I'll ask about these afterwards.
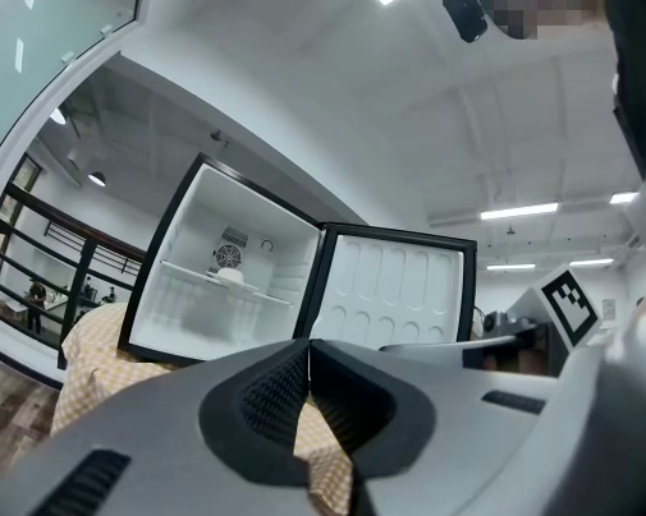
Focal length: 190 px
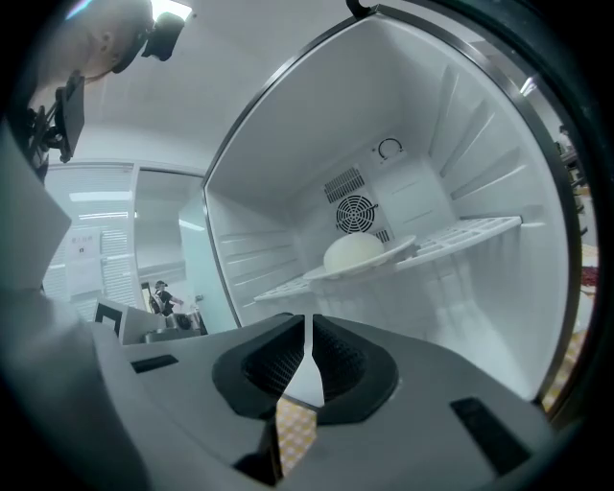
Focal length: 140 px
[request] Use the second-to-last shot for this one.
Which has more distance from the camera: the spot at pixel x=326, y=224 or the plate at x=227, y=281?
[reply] The spot at pixel x=326, y=224.
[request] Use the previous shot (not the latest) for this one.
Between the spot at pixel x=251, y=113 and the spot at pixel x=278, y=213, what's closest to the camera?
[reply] The spot at pixel x=278, y=213.
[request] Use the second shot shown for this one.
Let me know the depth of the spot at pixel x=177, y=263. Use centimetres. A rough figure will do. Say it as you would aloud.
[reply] One hundred ten centimetres.
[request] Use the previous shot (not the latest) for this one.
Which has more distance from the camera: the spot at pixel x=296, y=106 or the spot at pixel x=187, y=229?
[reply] The spot at pixel x=296, y=106.
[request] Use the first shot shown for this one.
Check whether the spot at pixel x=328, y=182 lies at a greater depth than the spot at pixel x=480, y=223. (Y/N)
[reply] N.
